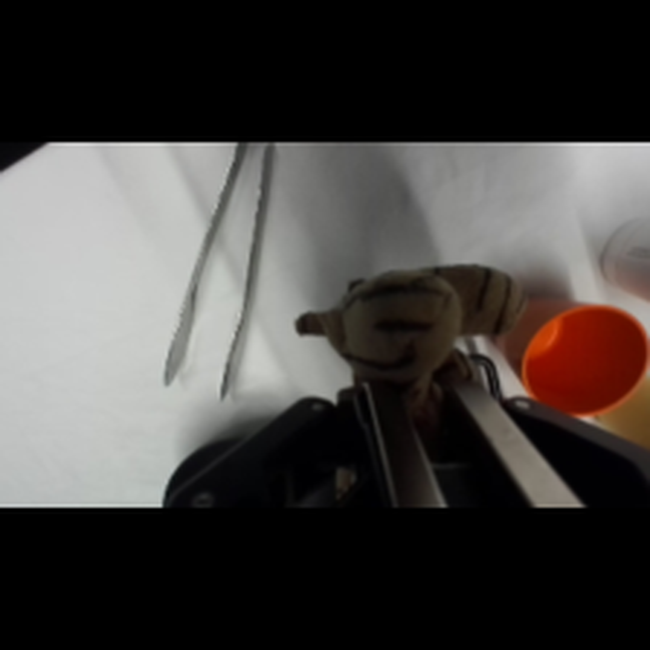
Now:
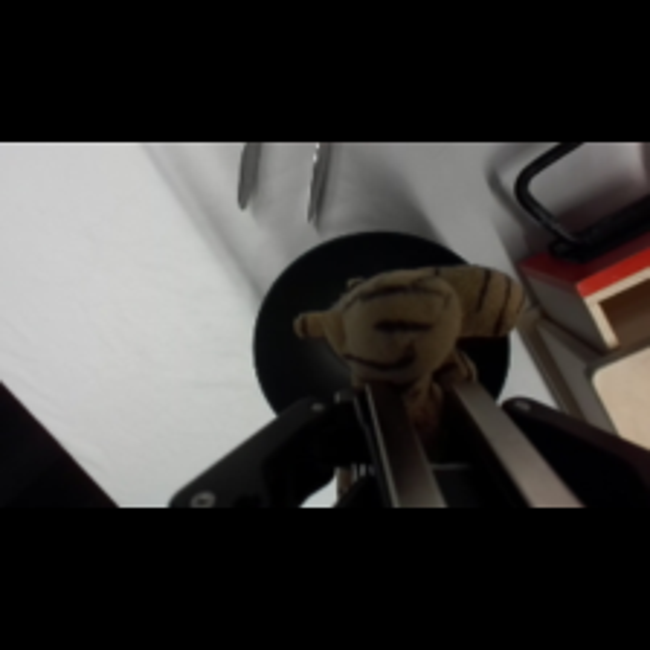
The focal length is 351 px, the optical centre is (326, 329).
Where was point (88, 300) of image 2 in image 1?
[27, 429]
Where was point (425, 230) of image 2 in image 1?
hidden
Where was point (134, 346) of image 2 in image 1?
[65, 470]
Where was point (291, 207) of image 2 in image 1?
[212, 380]
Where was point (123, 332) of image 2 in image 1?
[56, 458]
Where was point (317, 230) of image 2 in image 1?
[232, 399]
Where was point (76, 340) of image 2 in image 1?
[11, 461]
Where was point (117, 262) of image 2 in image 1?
[58, 403]
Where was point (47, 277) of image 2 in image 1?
out of view
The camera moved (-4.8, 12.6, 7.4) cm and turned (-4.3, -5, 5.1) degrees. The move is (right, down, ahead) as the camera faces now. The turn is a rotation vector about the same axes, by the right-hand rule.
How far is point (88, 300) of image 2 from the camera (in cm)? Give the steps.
Same point in image 1: (27, 429)
Lens distortion: small
Corrected for the turn = (27, 429) rotated by (4.3, 5, -5.1) degrees = (89, 418)
Parallax in y = 418 - 300 = 118 px
Pixels from centre = 418 - 329 = 89 px
Depth = (focal length * move down - pixels from centre * move ahead) / parallax = (351 * 12.6 - 89 * 7.4) / 118 = (4422.6 - 658.6) / 118 = 3764 / 118 = 31.9 cm
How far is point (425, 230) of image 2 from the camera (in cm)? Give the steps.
Same point in image 1: hidden, so can't triangulate
Estimated depth: about 26.5 cm
